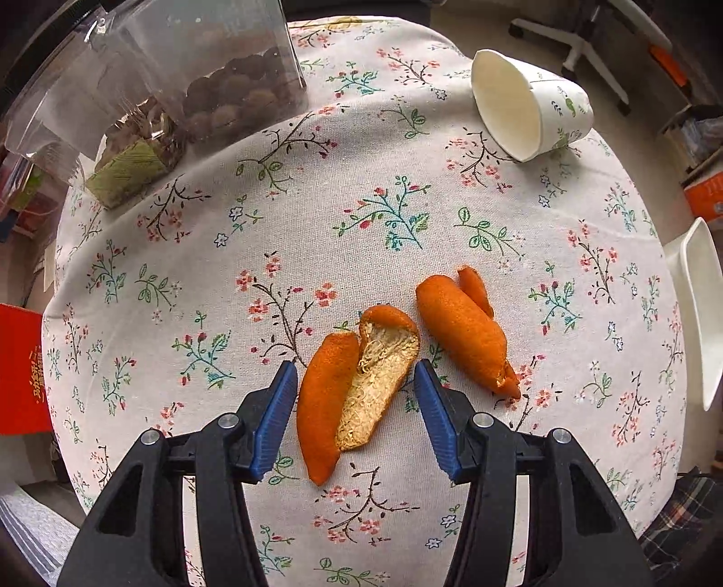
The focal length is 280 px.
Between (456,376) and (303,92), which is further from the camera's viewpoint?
(303,92)

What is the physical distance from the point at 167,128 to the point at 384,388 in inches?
8.53

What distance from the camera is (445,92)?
0.144 m

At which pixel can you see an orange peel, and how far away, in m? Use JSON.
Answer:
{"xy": [353, 388], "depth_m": 0.122}

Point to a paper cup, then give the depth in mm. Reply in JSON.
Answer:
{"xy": [529, 104], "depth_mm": 107}

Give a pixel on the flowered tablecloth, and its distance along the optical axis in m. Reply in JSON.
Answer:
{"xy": [226, 271], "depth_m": 0.141}

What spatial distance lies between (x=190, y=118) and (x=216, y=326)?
13.4 centimetres

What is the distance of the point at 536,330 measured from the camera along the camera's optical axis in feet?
0.418

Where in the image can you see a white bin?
(703, 307)

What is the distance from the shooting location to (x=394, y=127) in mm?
149

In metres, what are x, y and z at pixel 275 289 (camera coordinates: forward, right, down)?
(0.138, -0.041, -0.005)

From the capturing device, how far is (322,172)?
150 millimetres

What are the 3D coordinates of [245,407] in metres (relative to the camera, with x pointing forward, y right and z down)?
(0.084, -0.037, 0.037)

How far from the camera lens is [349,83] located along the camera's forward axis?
160 millimetres

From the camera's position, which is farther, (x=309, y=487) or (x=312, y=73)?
(x=312, y=73)

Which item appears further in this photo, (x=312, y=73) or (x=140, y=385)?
(x=312, y=73)

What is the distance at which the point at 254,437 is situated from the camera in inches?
2.82

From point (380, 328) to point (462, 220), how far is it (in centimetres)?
7.5

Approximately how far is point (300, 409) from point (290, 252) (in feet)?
0.258

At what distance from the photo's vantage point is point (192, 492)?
11.6cm

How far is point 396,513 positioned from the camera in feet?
0.373
